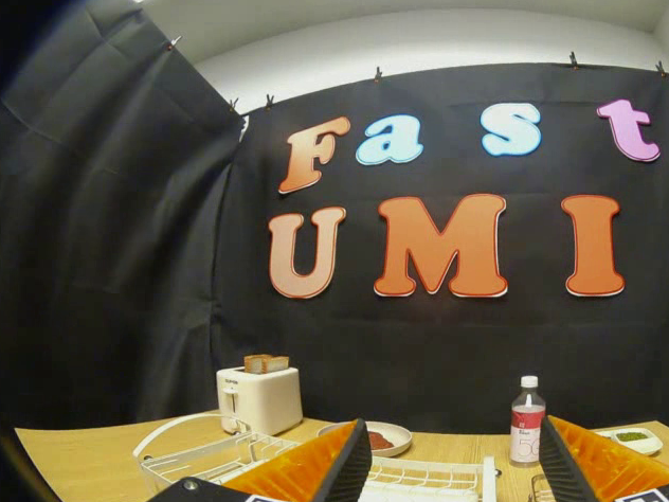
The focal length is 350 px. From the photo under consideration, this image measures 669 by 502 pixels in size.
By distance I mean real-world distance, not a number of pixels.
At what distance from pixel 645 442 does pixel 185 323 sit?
1236 millimetres

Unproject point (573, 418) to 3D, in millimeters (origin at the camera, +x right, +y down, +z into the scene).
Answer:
(504, 436, 549)

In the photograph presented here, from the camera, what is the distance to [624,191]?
25.62 inches

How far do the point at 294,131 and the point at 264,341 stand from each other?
835mm

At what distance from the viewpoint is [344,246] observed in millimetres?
965

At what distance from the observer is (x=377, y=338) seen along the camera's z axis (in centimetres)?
83.5

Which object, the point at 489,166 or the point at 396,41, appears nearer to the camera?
the point at 489,166

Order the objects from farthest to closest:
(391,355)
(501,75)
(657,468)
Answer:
(501,75), (391,355), (657,468)

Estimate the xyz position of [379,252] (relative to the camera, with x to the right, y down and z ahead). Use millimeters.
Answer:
(117, 5, 908)

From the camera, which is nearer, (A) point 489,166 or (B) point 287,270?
(A) point 489,166

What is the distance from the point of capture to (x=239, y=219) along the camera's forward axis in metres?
1.179

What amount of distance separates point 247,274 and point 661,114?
1.463 m

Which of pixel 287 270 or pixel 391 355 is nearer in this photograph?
pixel 391 355

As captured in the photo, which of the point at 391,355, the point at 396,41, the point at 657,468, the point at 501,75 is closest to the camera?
the point at 657,468

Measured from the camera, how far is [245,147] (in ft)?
4.307

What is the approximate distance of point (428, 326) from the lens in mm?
784

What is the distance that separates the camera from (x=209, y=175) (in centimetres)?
121.4

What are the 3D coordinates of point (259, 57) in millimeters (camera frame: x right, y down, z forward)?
(-541, -1244, 1670)

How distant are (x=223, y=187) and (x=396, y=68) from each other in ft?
2.729

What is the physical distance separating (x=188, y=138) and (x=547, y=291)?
1.282m

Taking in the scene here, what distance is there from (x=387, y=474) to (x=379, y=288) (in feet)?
1.770

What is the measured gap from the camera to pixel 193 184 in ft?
3.794

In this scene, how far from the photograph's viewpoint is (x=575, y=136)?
29.97 inches
